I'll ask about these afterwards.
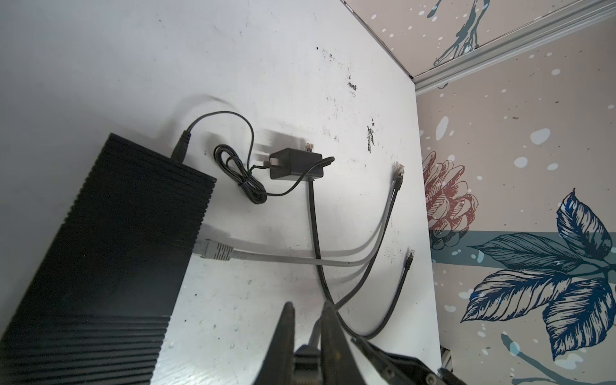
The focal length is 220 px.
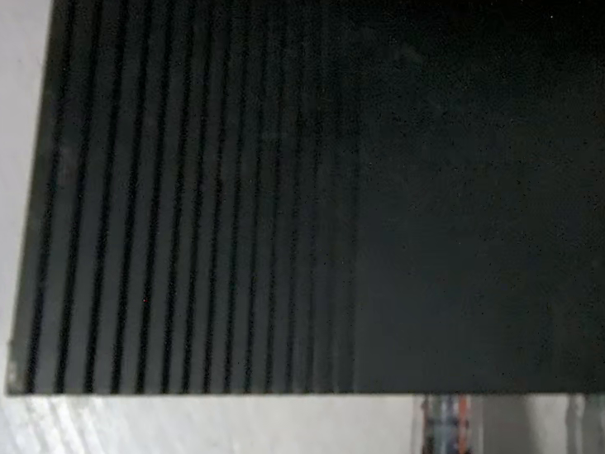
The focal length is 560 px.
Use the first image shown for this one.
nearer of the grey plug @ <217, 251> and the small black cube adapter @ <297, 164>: the grey plug
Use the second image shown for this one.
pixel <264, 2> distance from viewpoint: 4.0in
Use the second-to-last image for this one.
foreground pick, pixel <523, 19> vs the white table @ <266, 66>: the white table @ <266, 66>
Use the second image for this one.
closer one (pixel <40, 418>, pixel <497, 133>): pixel <497, 133>
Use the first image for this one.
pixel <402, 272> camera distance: 17.2in
